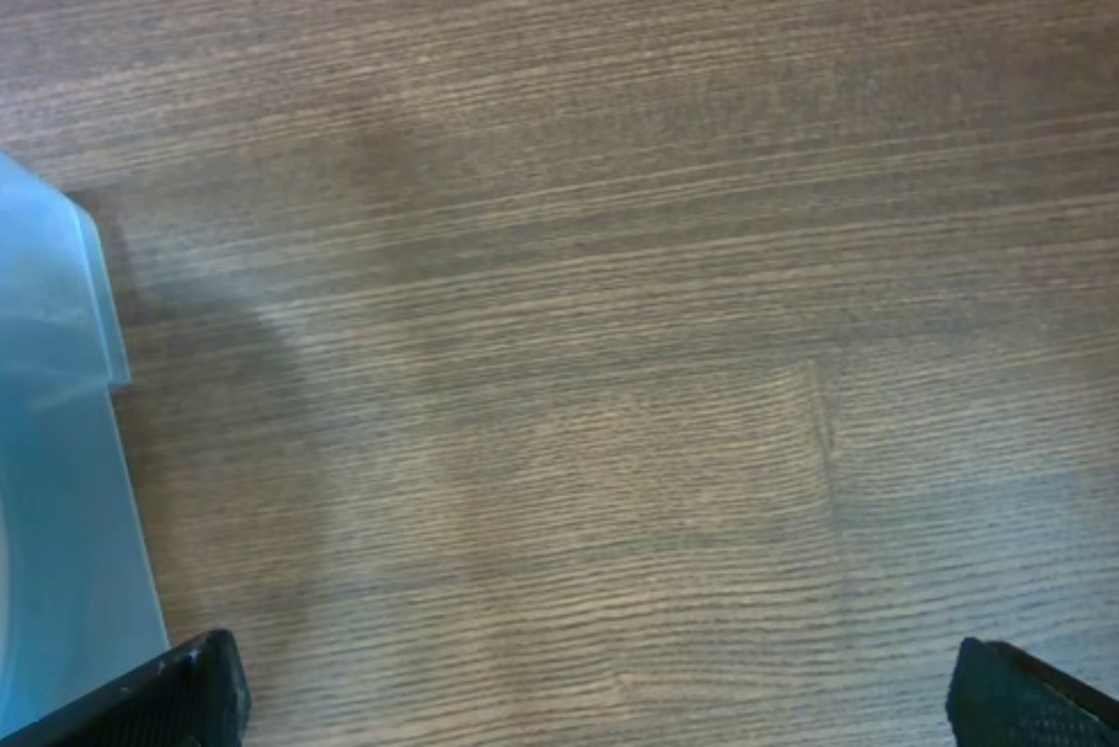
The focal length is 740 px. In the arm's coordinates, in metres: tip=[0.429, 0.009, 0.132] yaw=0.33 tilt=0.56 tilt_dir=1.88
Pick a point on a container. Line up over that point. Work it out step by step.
Container: pixel (26, 611)
Going straight down, the gripper lands at: (612, 569)
Error right in the picture ≈ -0.140 m
Error up in the picture ≈ -0.005 m
Picture right, in the arm's axes = (cos(yaw), sin(yaw)) = (cos(0.33), sin(0.33)) = (0.946, 0.324)
Picture up, in the arm's axes = (-sin(yaw), cos(yaw)) = (-0.324, 0.946)
Move = error right × picture right + error up × picture up = -0.140 × (0.946, 0.324) + (-0.005) × (-0.324, 0.946) = (-0.131, -0.050) m
New position = tip + move = (0.429, 0.009) + (-0.131, -0.050) = (0.298, -0.041) m
Distance to move = √((-0.131)² + (-0.050)²) = 0.140 m
Lined up to begin with (within 0.02 m)? 0.140 ≥ 0.02, so no
